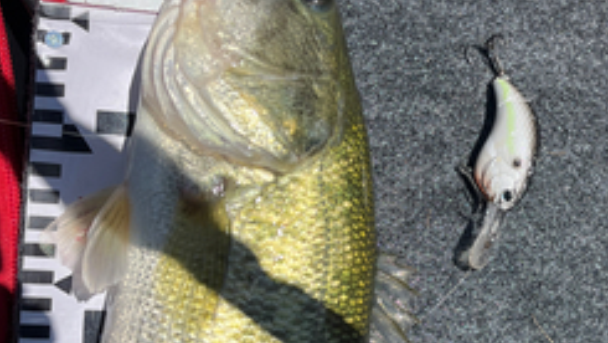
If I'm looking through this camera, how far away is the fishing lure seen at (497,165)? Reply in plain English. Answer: Looks like 408 mm.
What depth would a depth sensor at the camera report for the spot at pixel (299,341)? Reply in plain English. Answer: About 304 mm from the camera.
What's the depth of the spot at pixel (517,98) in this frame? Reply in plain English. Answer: Depth: 411 mm.
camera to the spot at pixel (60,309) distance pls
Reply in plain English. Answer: The camera is 364 mm from the spot at pixel (60,309).
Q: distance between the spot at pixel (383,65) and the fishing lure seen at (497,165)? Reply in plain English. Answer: approx 62 mm
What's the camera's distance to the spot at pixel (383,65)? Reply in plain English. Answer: About 415 mm from the camera.
